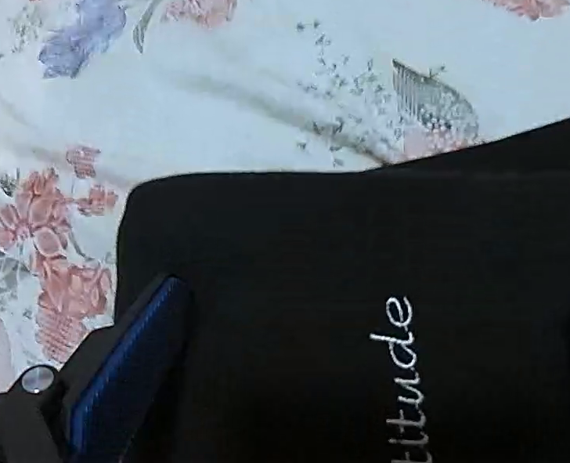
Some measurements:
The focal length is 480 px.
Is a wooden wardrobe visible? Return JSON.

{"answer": false}

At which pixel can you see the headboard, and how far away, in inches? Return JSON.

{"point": null, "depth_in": null}

